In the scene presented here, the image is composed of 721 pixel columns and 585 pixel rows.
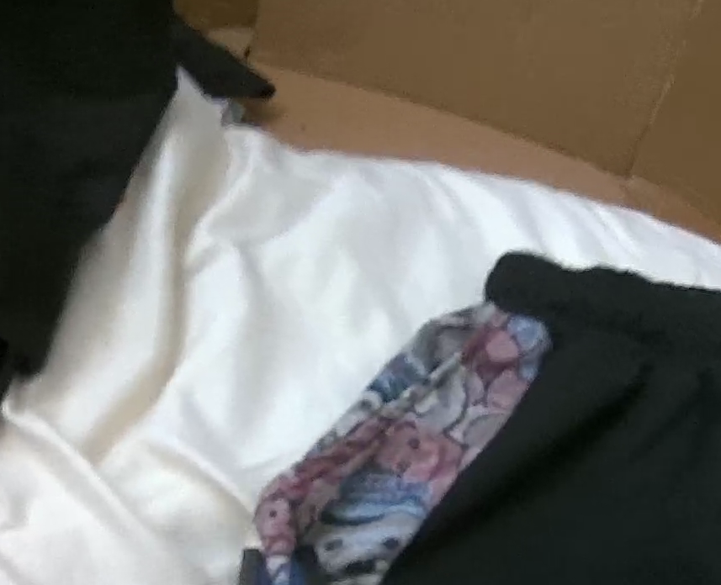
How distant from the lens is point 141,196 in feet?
0.695

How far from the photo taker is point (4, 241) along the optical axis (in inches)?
6.12

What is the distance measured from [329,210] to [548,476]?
0.146 m

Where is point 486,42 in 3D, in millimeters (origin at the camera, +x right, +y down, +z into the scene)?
(95, -184, 423)

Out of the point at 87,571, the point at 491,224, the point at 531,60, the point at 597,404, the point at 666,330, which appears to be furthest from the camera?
the point at 531,60

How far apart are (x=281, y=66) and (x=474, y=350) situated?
327mm

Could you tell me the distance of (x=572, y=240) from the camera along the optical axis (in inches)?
12.51

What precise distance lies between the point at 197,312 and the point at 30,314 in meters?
0.059

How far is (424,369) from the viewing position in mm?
191

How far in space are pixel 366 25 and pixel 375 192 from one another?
7.81 inches

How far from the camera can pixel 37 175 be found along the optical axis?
170 mm

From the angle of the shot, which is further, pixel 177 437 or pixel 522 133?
pixel 522 133

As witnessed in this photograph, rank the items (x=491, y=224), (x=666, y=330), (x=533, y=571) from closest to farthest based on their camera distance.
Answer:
(x=533, y=571) < (x=666, y=330) < (x=491, y=224)

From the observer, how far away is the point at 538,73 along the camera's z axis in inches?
16.92

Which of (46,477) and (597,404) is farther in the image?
(597,404)

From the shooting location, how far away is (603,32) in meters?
0.405

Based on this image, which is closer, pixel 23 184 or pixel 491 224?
pixel 23 184

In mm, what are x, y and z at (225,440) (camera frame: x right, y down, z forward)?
(-39, 43, 173)

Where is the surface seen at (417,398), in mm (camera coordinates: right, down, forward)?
(17, 31, 184)

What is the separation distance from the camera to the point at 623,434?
7.81 inches

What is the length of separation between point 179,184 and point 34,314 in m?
0.084

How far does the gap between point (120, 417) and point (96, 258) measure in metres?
0.056

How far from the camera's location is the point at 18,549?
128 millimetres
